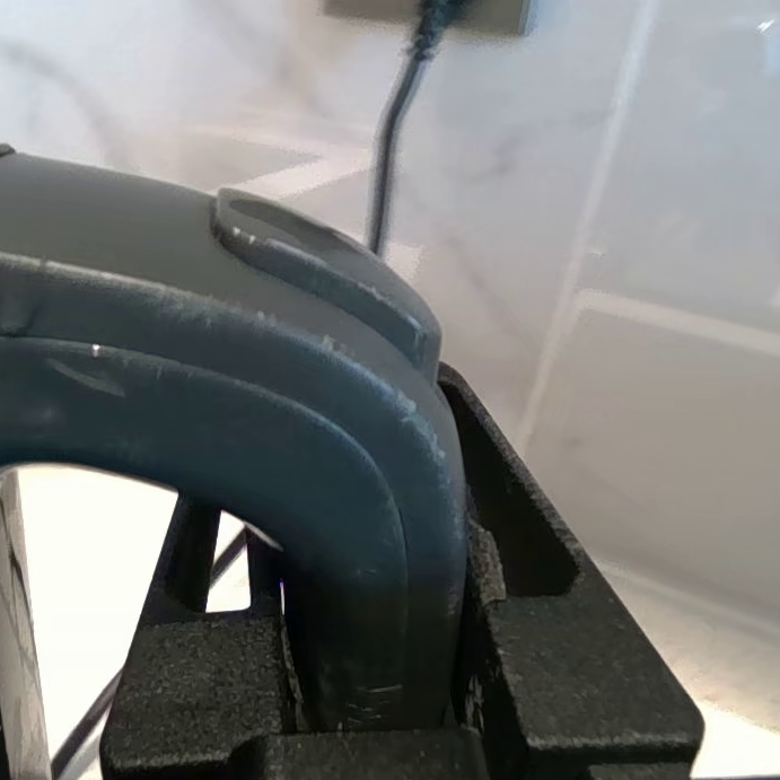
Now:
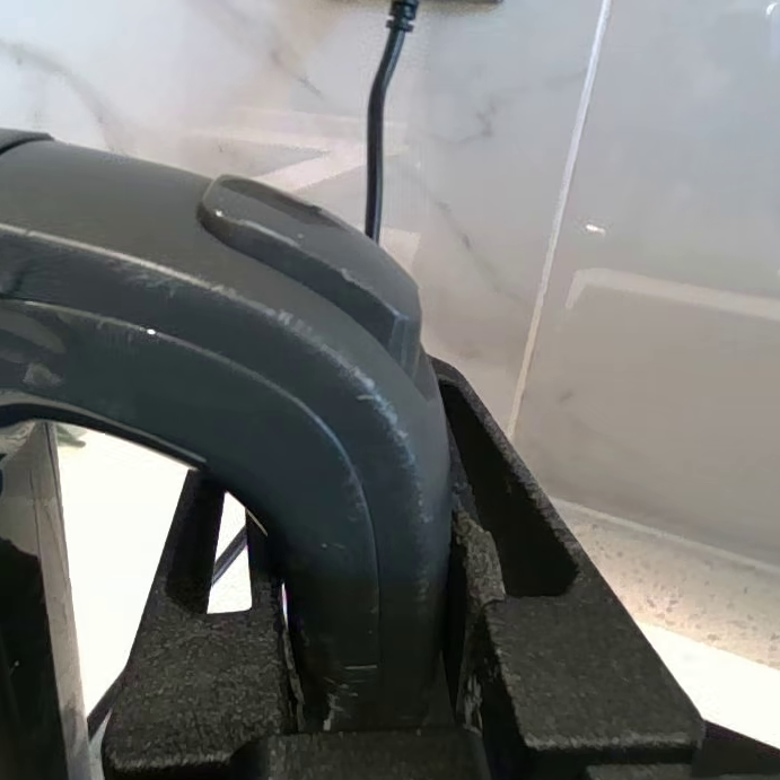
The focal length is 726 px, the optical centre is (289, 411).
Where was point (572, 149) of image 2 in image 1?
[595, 190]
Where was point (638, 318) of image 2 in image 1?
[653, 369]
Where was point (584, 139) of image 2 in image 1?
[608, 181]
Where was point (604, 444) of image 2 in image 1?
[610, 493]
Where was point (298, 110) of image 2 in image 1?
[307, 129]
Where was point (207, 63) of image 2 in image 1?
[212, 75]
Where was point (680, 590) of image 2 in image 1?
[681, 648]
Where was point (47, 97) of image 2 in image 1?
[41, 101]
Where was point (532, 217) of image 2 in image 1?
[548, 257]
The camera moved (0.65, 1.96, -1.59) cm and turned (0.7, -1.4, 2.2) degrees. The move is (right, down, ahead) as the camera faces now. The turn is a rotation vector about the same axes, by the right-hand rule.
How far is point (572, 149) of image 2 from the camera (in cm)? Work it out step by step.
Same point in image 1: (595, 190)
Lens distortion: small
Without the rotation = (595, 190) rotated by (-0.7, 1.4, -2.2) degrees = (606, 185)
Disparity in y = 185 − 149 = 36 px
Pixels from centre = 185 − 411 = -226 px
Depth = (focal length × move down − pixels from centre × move ahead) / disparity = (726 × 1.96 − (-226) × (-1.59)) / 36 = (1422.96 − 359.34) / 36 = 1063.62 / 36 = 29.5 cm
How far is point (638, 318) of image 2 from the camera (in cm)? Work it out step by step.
Same point in image 1: (653, 369)
Lens distortion: small
Without the rotation = (653, 369) rotated by (-0.7, 1.4, -2.2) degrees = (673, 363)
Disparity in y = 363 − 318 = 45 px
Pixels from centre = 363 − 411 = -48 px
Depth = (focal length × move down − pixels from centre × move ahead) / disparity = (726 × 1.96 − (-48) × (-1.59)) / 45 = (1422.96 − 76.32) / 45 = 1346.64 / 45 = 29.9 cm
